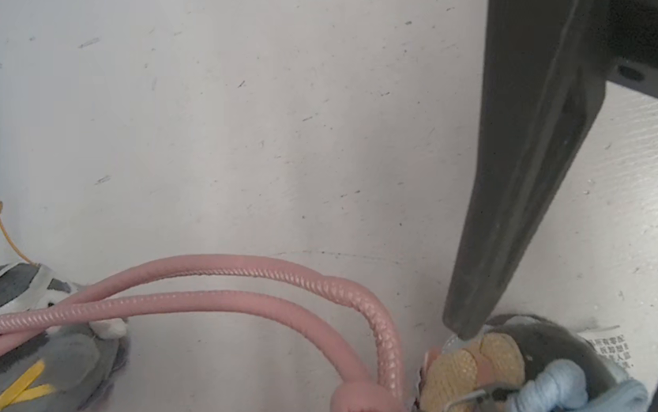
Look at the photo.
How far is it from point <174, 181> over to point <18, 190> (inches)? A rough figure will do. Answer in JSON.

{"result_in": 4}

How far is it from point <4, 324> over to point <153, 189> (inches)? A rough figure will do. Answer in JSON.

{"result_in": 5}

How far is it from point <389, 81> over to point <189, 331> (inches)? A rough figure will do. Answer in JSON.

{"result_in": 7}

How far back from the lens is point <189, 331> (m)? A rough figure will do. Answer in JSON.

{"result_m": 0.29}

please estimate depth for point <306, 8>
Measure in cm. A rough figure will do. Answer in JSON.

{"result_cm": 31}

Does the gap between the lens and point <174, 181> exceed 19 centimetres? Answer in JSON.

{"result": true}

